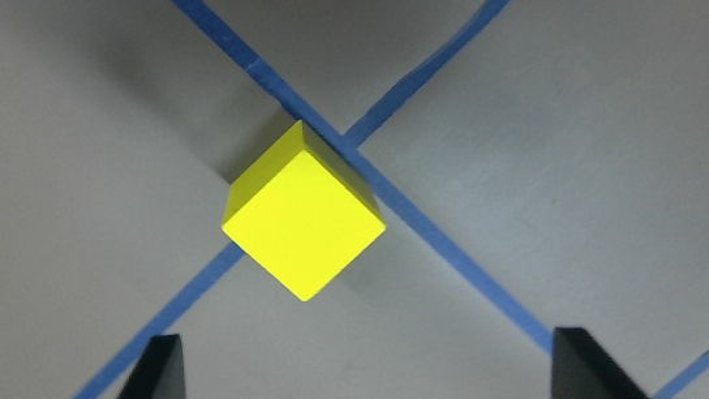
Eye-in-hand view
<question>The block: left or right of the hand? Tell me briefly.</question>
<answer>left</answer>
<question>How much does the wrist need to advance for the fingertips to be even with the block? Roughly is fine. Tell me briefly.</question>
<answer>Estimated 9 centimetres.</answer>
